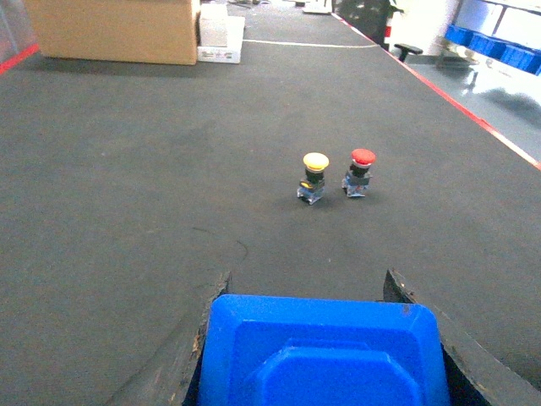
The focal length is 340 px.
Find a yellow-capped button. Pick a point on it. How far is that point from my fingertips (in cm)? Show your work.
Where the fingertips would meet: pixel (306, 288), depth: about 10.0 cm
Yellow-capped button: pixel (316, 161), depth: about 52.6 cm
Ahead = object depth - fingertip depth = 52.6 - 10.0 = 42.6 cm
Right of the fingertips: about 5.2 cm
Down from the fingertips: about -10.0 cm
Total distance = sqrt(ahead^2 + right^2 + down^2) = sqrt(42.6^2 + 5.2^2 + (-10.0)^2) = 44.1 cm
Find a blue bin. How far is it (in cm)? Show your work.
Position in the image: (284, 351)
Opposite edges: (204, 350), (441, 350)
Span in the image = 441 - 204 = 237 px
Physical span: about 4.7 cm
Distance from the camera = focal length * physical span / span in the image = 340 * 4.7 / 237 = 6.7 cm
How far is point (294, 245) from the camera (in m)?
0.49
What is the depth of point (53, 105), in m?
0.80
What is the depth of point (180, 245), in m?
0.48
